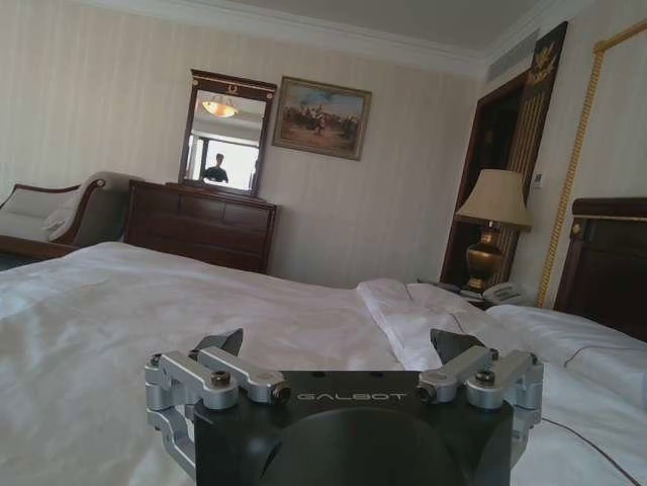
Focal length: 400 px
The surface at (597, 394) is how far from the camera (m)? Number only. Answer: 0.655
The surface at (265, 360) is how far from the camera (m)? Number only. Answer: 0.777
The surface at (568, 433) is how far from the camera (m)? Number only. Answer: 0.532
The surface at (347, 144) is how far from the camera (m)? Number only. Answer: 3.536
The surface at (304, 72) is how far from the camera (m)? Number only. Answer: 3.470
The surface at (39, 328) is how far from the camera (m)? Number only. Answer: 0.740
